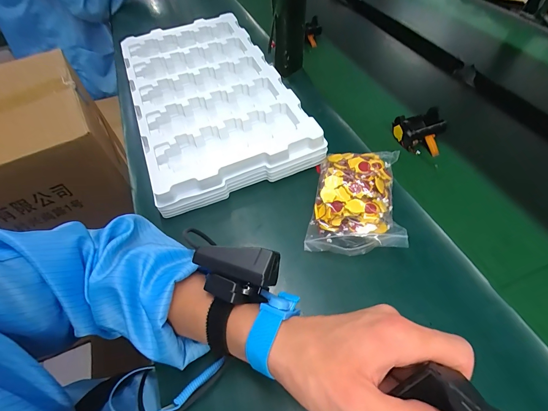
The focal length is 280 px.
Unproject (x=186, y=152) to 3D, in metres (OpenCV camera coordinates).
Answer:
(-0.133, -0.081, 0.432)

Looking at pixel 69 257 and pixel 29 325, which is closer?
pixel 29 325

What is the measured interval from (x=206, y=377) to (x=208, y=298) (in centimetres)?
9.3

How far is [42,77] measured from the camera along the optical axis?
0.52m

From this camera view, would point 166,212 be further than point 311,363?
Yes

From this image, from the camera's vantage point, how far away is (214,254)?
23.7 cm

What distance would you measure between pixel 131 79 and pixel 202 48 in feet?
0.47

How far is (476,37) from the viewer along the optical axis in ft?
2.67

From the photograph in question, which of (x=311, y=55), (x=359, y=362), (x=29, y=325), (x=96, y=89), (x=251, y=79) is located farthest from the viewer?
(x=96, y=89)

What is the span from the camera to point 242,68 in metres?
0.52

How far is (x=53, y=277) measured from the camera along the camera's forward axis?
24.8cm

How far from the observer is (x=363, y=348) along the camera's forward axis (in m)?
0.17

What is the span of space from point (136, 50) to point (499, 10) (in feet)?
2.96

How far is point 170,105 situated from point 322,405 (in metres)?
0.44

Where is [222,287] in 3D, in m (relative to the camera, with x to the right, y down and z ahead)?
(-0.041, 0.066, 0.226)

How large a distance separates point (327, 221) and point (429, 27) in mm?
896

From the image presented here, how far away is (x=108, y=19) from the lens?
2.926 feet

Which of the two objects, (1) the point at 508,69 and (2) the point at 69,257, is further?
(1) the point at 508,69

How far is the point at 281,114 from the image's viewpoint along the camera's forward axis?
17.29 inches

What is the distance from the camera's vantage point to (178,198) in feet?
1.23

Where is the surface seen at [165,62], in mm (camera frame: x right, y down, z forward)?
(-208, -275, 543)

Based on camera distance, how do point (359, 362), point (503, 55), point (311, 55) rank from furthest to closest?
point (503, 55) > point (311, 55) > point (359, 362)

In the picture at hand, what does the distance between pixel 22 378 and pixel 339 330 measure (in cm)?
23.4
